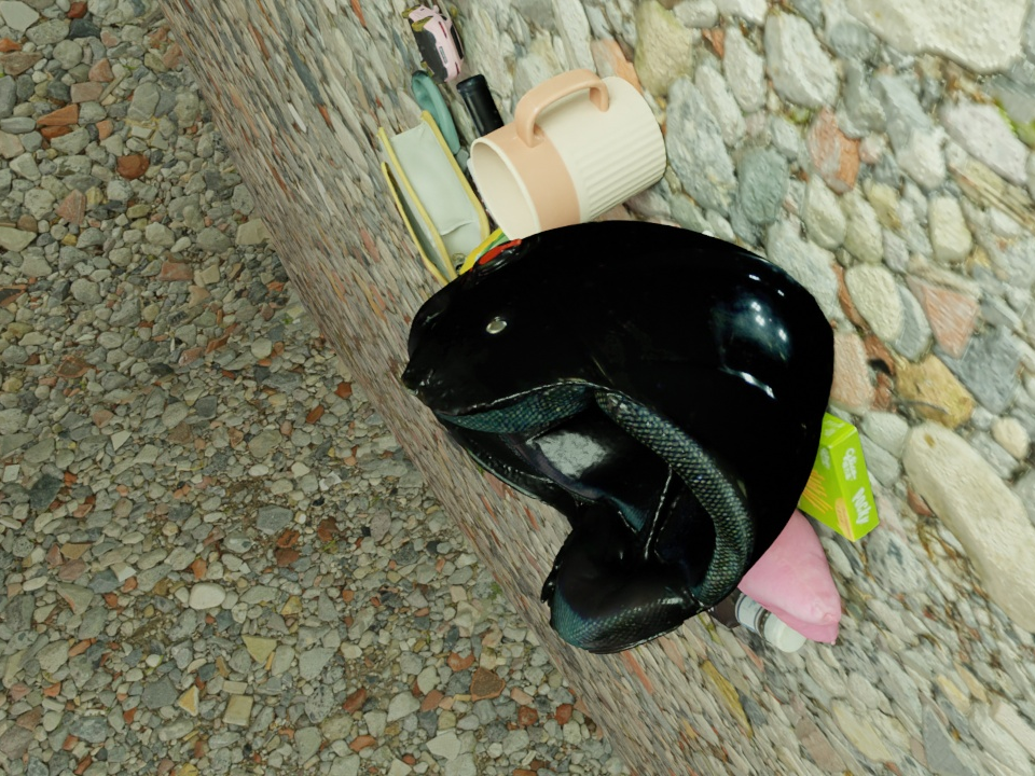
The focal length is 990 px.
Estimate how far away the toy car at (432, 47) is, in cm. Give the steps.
Edges: (420, 3), (456, 82)
Real span ~ 7.6 cm
Span in the image = sqrt((456 - 420)**2 + (82 - 3)**2) = 87 px
Distance = focal length * real span / span in the image = 990 * 7.6 / 87 = 86.5 cm
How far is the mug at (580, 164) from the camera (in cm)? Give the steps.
Edges: (483, 203), (650, 105)
Real span ~ 12.7 cm
Span in the image = sqrt((650 - 483)**2 + (203 - 105)**2) = 194 px
Distance = focal length * real span / span in the image = 990 * 12.7 / 194 = 64.8 cm
